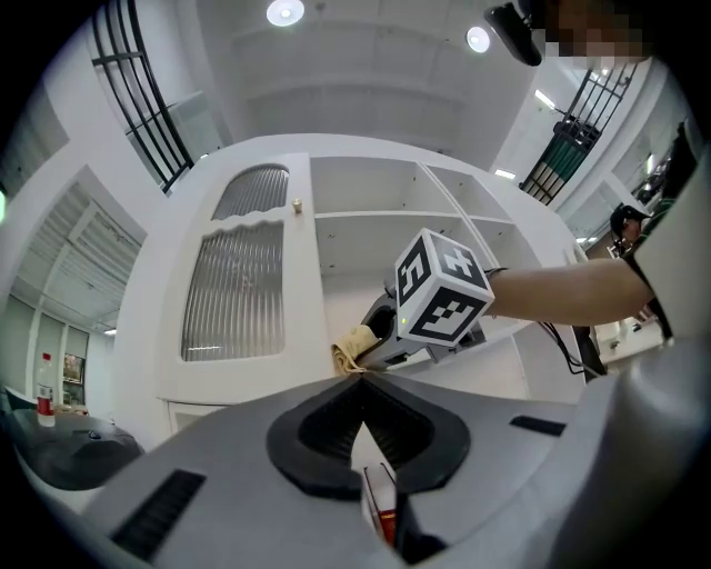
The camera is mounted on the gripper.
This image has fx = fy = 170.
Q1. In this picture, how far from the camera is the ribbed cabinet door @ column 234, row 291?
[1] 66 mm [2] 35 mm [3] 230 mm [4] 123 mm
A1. [3]

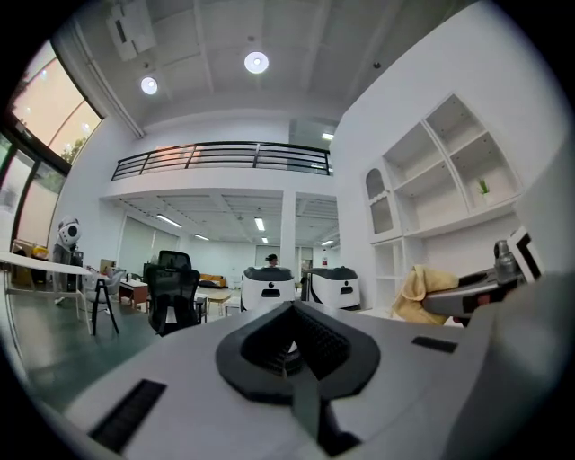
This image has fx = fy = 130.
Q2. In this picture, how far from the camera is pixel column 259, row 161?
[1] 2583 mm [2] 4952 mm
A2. [1]

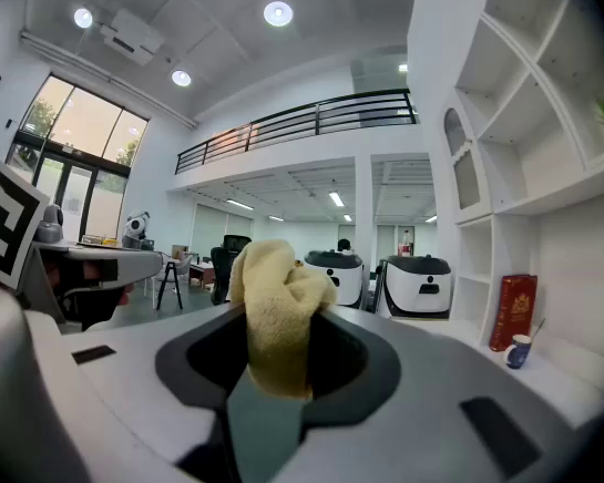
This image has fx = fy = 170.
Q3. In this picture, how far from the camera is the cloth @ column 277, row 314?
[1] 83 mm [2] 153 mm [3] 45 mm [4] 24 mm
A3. [1]

